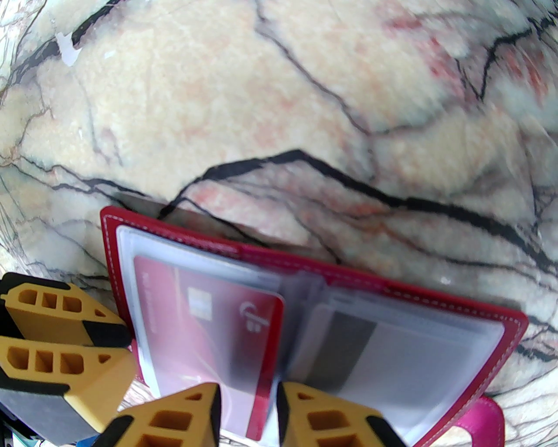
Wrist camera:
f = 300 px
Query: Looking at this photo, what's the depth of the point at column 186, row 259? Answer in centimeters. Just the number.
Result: 8.6
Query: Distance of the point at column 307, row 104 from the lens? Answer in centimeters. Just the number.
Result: 6.9
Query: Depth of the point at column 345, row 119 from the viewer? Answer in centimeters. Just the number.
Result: 6.7
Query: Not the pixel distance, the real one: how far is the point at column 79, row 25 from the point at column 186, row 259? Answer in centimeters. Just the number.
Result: 11.4
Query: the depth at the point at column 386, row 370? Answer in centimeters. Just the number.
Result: 7.4
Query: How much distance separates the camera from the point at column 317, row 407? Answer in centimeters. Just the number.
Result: 6.7
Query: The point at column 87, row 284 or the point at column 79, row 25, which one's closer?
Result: point at column 79, row 25
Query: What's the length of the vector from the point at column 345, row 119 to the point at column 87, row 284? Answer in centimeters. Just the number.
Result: 13.9
